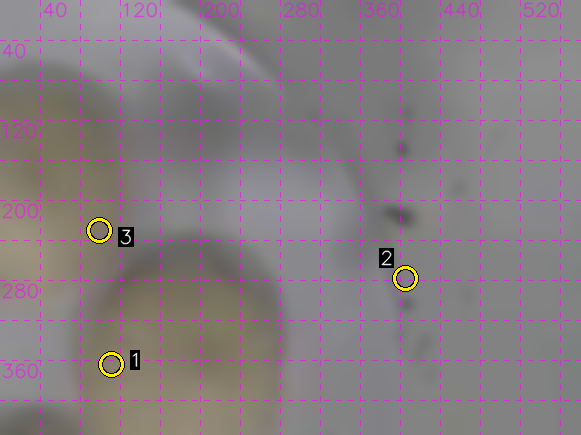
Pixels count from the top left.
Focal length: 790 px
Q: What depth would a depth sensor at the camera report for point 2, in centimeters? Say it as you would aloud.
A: thirty-five centimetres
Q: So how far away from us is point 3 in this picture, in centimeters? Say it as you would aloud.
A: thirty centimetres
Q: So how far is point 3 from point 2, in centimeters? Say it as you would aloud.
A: thirteen centimetres
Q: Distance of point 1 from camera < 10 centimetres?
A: no
